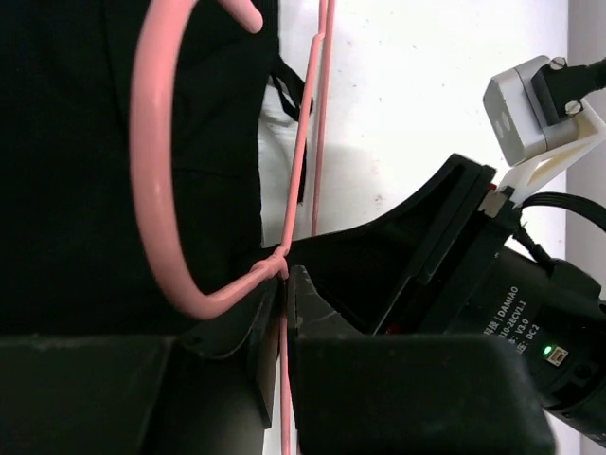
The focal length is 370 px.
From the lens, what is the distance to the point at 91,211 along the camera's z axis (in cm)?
14.8

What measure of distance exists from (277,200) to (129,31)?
12.2 cm

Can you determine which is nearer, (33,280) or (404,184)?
(33,280)

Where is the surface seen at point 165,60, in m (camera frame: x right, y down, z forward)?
(-0.026, -0.032, 0.068)

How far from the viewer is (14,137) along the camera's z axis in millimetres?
134

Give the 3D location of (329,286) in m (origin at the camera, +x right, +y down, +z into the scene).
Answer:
(0.011, 0.024, 0.168)

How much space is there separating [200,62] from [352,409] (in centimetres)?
17.1

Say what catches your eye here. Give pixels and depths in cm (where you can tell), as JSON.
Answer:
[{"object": "trousers", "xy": [66, 142], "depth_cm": 14.3}, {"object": "hanger", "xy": [152, 181]}]

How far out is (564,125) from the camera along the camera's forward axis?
14.9 centimetres

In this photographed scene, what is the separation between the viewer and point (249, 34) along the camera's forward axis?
0.182 metres

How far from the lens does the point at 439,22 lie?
1.078 feet

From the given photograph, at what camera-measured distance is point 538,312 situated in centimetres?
14.9

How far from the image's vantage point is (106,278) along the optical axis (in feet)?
0.494

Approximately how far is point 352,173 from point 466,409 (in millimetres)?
254

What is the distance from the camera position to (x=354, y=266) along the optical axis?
0.164m

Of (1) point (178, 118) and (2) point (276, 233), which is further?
(2) point (276, 233)

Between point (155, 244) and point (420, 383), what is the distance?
0.056 metres

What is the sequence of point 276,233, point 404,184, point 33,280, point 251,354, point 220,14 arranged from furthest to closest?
point 404,184 > point 276,233 > point 220,14 > point 33,280 > point 251,354
